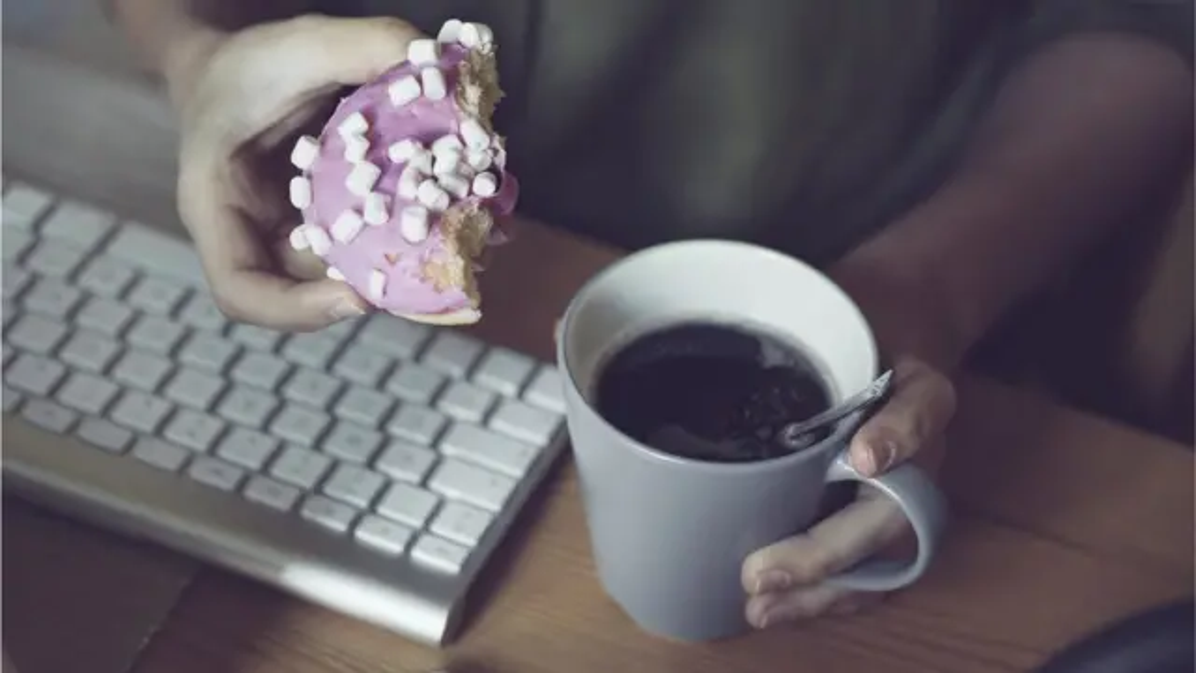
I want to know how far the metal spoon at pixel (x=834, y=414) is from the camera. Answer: approximately 68.0 cm
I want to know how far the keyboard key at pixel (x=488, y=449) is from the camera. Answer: approximately 75.8 cm
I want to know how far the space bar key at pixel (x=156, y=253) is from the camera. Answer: approximately 80.5 cm
